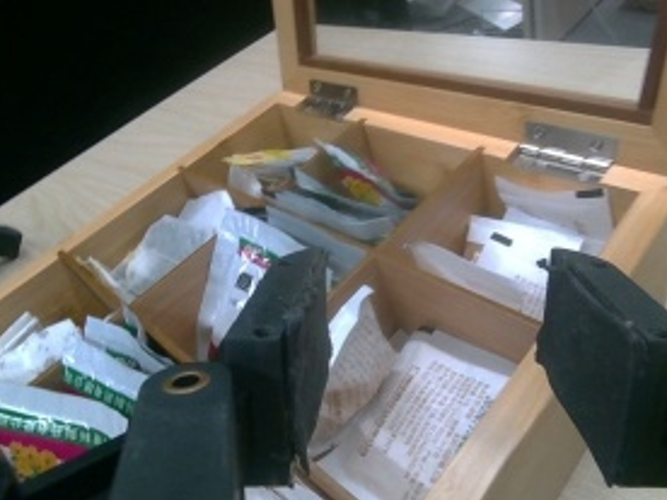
Pulling the metal hinge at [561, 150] to centre it in the picture: is the leading edge its right or left side? Answer: left
To centre the metal hinge, which direction would be productive to pan, right or left? Answer: right
If the camera had to dodge the box at [443, 124], which way should it dodge, right or left? Answer: left
